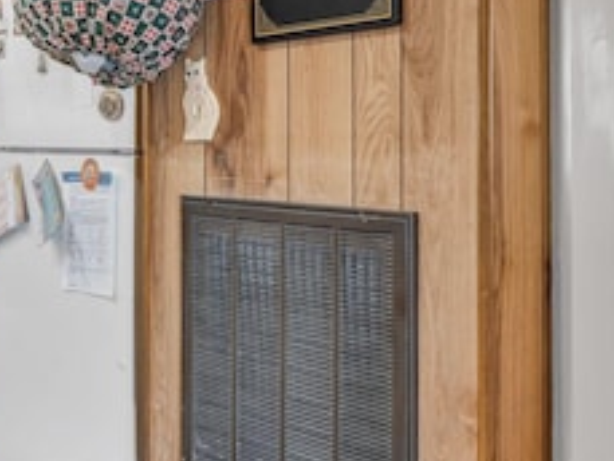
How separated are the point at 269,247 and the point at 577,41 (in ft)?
2.17

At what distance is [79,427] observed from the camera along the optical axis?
2.31 m

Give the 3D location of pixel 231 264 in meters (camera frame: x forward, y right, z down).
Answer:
(1.84, -0.14, 0.06)

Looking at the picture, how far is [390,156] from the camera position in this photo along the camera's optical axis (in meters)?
1.55

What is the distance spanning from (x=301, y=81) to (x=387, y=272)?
0.38 meters

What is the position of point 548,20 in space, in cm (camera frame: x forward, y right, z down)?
(156, 41, -35)

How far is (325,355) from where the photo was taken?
1.68 m

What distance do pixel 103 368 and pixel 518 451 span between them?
1.03 metres

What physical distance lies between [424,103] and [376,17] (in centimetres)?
17

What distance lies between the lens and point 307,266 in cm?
170

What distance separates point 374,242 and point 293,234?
0.19 m

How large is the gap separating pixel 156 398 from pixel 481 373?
0.86 metres

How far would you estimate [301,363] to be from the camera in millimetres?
1724

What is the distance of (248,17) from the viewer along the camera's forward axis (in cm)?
180

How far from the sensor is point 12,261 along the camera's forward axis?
2.54 m

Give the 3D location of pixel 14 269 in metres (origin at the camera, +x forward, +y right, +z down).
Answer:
(2.52, -0.73, 0.09)

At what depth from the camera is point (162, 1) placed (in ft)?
5.59

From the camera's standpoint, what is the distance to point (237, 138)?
1840 mm
